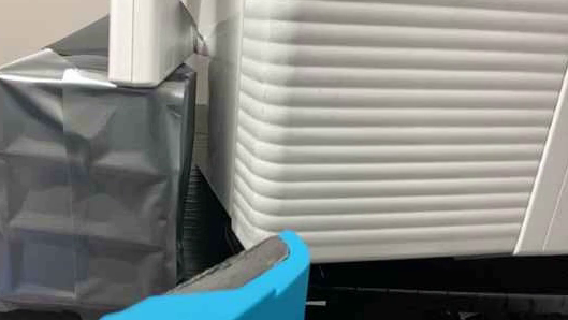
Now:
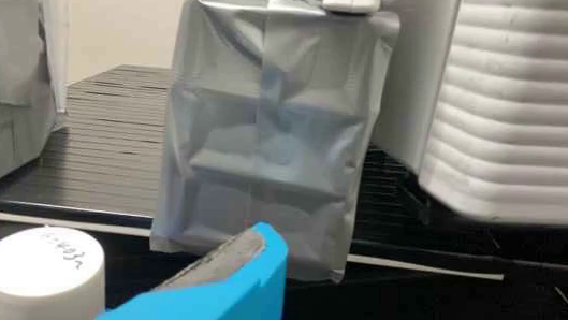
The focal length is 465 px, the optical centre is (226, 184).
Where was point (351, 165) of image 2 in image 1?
[163, 218]
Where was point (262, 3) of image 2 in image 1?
[59, 75]
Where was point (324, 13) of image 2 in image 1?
[115, 86]
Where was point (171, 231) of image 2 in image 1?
[2, 290]
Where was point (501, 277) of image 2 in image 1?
[325, 303]
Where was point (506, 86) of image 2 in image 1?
[268, 150]
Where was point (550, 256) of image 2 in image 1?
[365, 280]
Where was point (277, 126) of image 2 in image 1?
[90, 186]
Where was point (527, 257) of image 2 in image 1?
[345, 282]
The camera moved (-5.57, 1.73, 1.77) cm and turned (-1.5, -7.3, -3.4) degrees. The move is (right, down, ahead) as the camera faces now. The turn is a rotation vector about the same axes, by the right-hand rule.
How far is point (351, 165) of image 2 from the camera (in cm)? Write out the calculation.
In image 1: (163, 218)
Lens distortion: small
Corrected for the turn = (163, 218) rotated by (1.5, 7.3, 3.4) degrees = (221, 204)
Shift in x = 221 - 351 = -130 px
Pixels from centre = 221 - 226 = -5 px
Depth = (focal length * move right - pixels from centre * move ahead) / shift = (465 * (-5.57) - (-5) * 1.77) / (-130) = (-2590.05 - (-8.85)) / (-130) = -2581.2 / (-130) = 19.9 cm
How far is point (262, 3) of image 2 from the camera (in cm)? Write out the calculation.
In image 1: (59, 75)
Lens distortion: small
Corrected for the turn = (59, 75) rotated by (1.5, 7.3, 3.4) degrees = (129, 58)
Shift in x = 129 - 262 = -133 px
Pixels from centre = 129 - 226 = -97 px
Depth = (focal length * move right - pixels from centre * move ahead) / shift = (465 * (-5.57) - (-97) * 1.77) / (-133) = (-2590.05 - (-171.69)) / (-133) = -2418.36 / (-133) = 18.2 cm
